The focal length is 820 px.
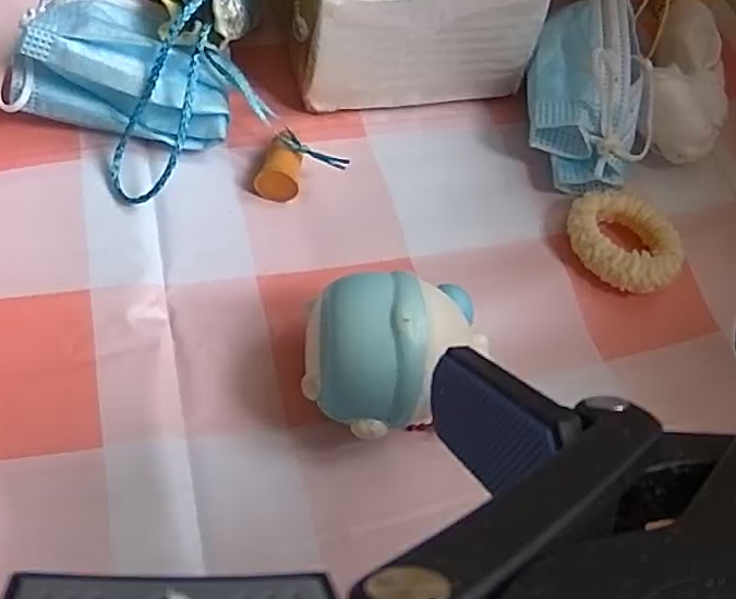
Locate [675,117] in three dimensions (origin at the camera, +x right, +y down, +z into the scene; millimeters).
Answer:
(128, -68, 310)

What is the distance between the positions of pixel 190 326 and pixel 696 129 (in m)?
0.216

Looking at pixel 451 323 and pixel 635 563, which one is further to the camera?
pixel 451 323

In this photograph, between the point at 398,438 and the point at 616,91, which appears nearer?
the point at 398,438

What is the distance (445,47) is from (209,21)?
3.62 inches

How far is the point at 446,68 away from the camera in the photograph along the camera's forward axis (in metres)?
0.310

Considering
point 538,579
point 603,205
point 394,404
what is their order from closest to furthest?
point 538,579
point 394,404
point 603,205

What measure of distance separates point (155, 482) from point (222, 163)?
12.4 centimetres

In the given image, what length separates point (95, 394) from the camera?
0.236 metres

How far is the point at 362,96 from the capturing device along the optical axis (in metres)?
0.310

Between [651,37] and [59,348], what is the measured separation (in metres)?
0.277

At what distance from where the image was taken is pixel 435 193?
0.998 feet

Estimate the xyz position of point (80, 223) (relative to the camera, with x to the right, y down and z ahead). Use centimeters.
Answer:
(-9.9, -2.5, 26.7)

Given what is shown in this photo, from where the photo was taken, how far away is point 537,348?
27.6 cm

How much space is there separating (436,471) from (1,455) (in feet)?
0.427

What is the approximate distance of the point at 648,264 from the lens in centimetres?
28.5

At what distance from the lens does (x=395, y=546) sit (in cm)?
23.2

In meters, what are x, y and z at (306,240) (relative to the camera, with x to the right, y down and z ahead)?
(-0.021, -0.020, 0.281)

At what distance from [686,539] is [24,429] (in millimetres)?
202

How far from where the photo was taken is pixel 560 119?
0.976 ft

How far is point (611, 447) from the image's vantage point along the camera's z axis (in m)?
0.095

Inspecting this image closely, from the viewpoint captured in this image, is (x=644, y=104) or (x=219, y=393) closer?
(x=219, y=393)

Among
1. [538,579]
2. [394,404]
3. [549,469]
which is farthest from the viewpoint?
[394,404]
